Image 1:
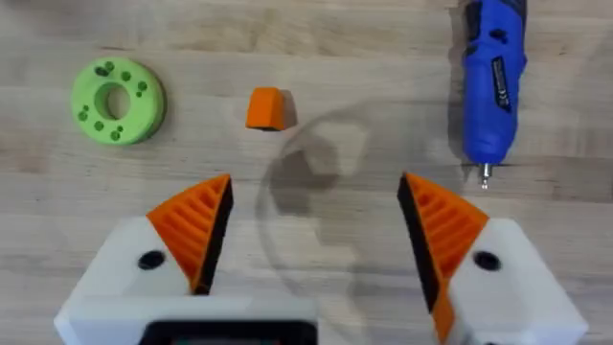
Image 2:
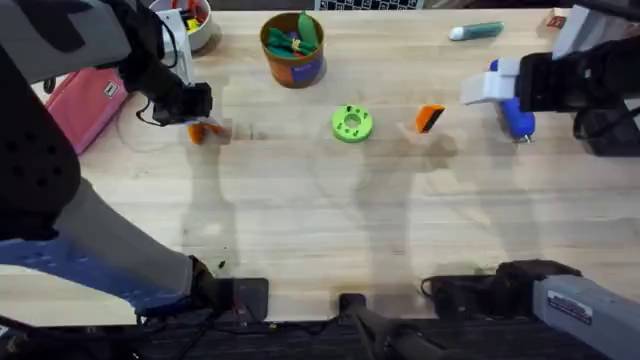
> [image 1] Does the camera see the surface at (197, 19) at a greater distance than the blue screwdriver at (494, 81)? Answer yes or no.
yes
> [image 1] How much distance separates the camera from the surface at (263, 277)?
38 cm
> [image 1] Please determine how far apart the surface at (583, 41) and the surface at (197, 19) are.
39 cm
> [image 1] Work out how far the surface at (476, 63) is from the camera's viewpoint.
32 cm
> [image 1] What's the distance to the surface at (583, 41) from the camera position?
35 cm
